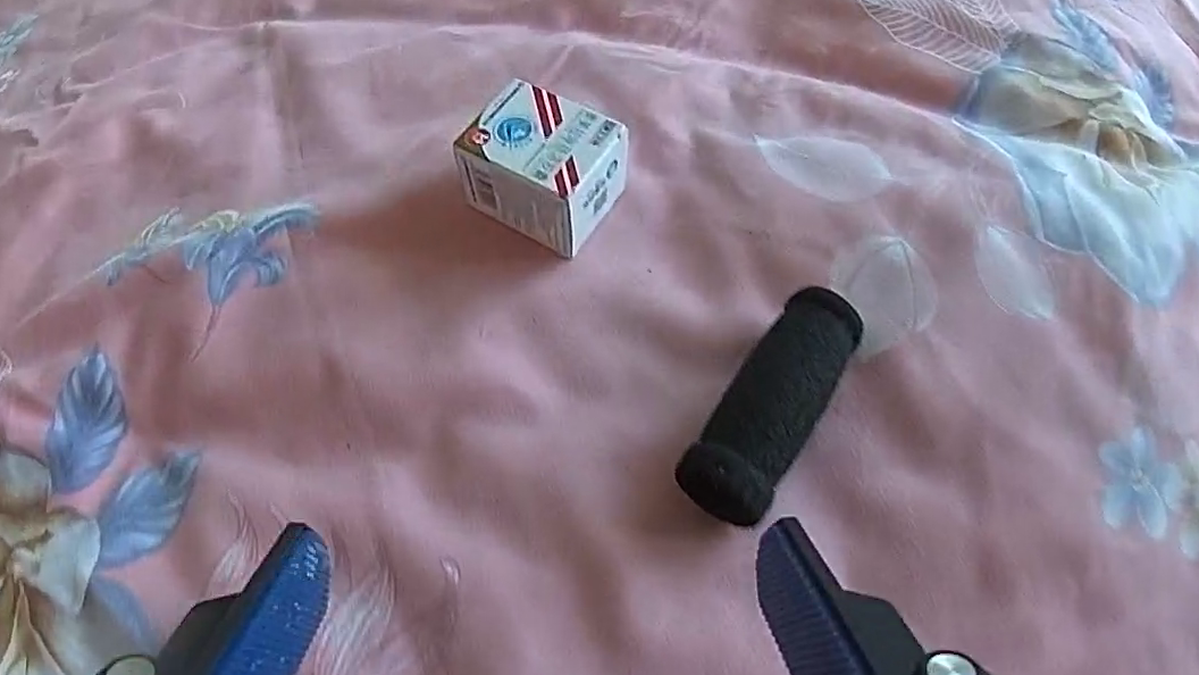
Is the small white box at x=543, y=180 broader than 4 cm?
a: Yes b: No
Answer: a
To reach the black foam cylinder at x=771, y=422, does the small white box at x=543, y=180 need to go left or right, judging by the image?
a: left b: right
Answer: b
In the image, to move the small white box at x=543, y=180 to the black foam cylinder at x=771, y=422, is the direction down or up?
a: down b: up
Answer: a
